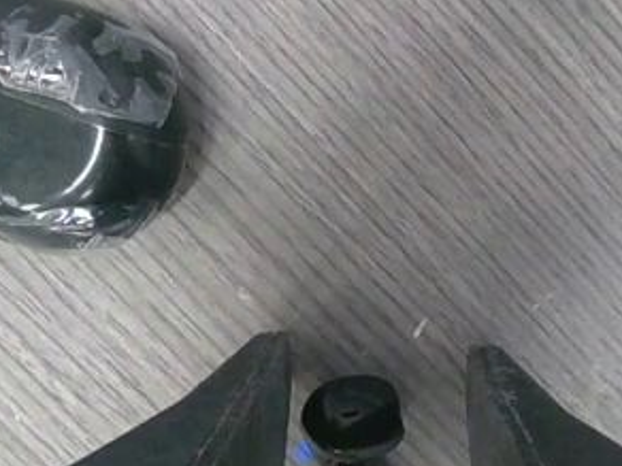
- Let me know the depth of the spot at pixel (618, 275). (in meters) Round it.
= 0.14
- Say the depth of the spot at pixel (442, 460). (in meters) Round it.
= 0.15
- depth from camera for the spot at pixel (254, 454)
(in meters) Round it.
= 0.11
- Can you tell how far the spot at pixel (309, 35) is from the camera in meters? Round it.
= 0.14
